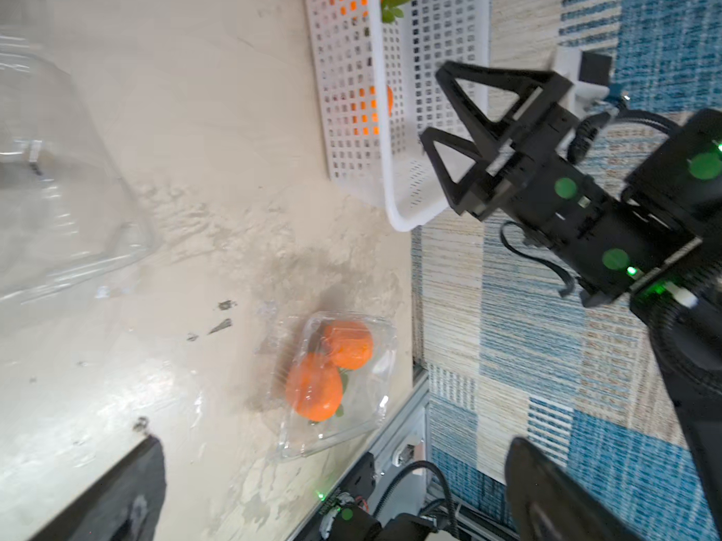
Operator: From this vantage point, how far off is the point at <693, 153>?
A) 44.5 centimeters B) 23.3 centimeters C) 12.2 centimeters D) 6.4 centimeters
Robot: B
Operator: camera to the point at <358, 441> distance pls
A) 54.7 centimeters B) 84.5 centimeters
Robot: A
Operator: Need the closer of the point at <139, 145> and the point at <441, 50> to the camera.
A) the point at <139, 145> B) the point at <441, 50>
Robot: A
Operator: The point at <588, 399> vs the point at <570, 4>: is the first one nearer the camera?
A) Yes B) No
Robot: B
